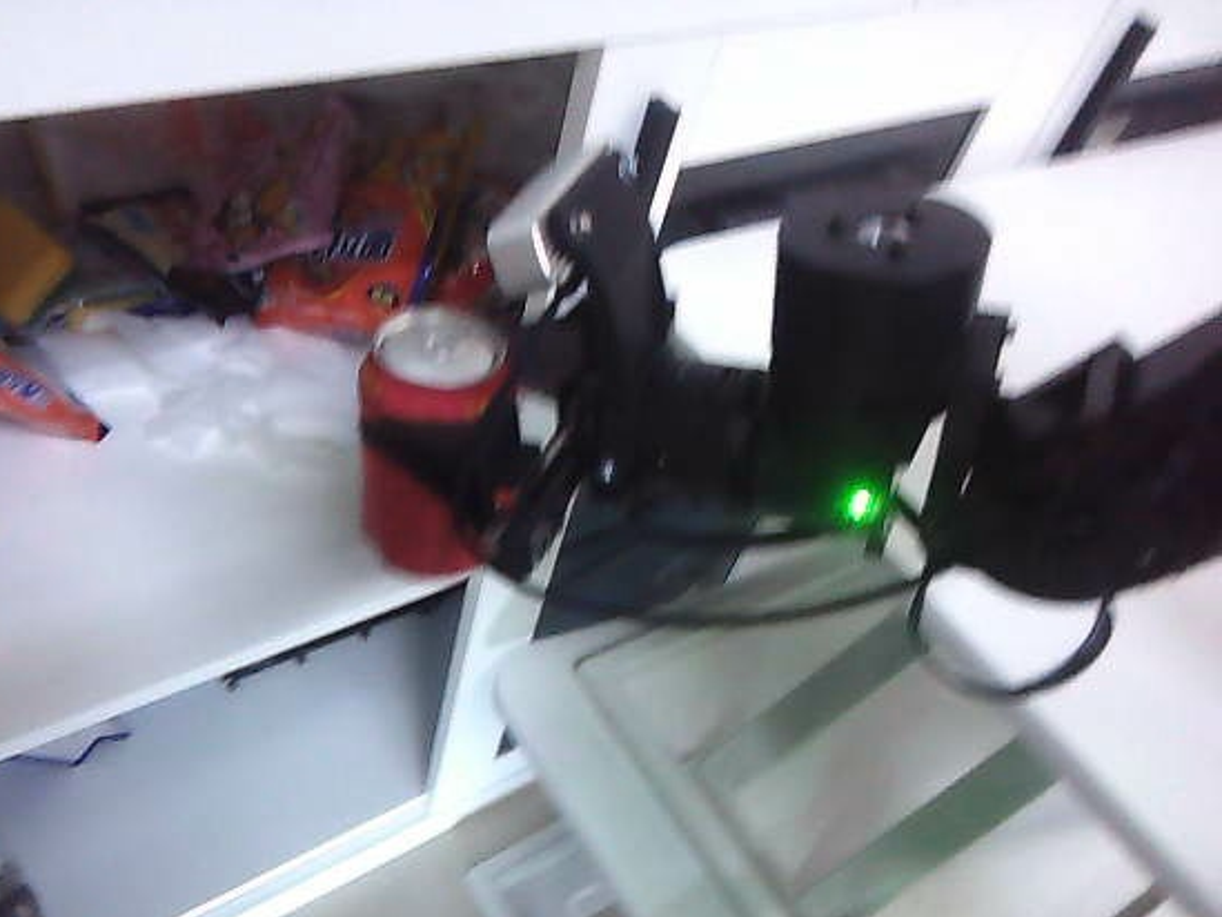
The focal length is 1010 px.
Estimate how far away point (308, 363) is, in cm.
81.5
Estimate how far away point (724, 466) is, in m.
0.355
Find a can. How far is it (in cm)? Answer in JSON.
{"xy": [432, 375], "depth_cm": 39.3}
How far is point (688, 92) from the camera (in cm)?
49.0
